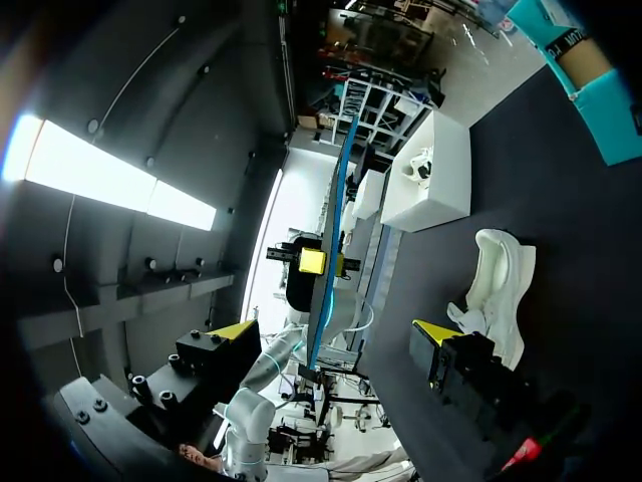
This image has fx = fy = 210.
1. I want the one farther from the camera, point 194,348 or point 244,190. Tell me briefly.
In this photo, of point 194,348 and point 244,190, the more distant one is point 244,190.
2. How far are point 449,184 and point 329,401 from each other, in cm? Tell me briefly.
The distance separating point 449,184 and point 329,401 is roughly 189 cm.
3. What depth does the camera see point 240,336 at, in cm? Tell me briefly.
The range from the camera to point 240,336 is 9 cm.
4. How far does the camera sit from point 449,184, in cm? Tell me briefly.
In this image, the depth of point 449,184 is roughly 46 cm.
5. How far does point 329,401 lie from the point of view of this shot, in cm? Tell me briefly.
The distance from the camera to point 329,401 is 151 cm.
6. So which is further, point 378,73 or point 350,372? Tell me briefly.
Out of point 378,73 and point 350,372, the one further from the camera is point 378,73.
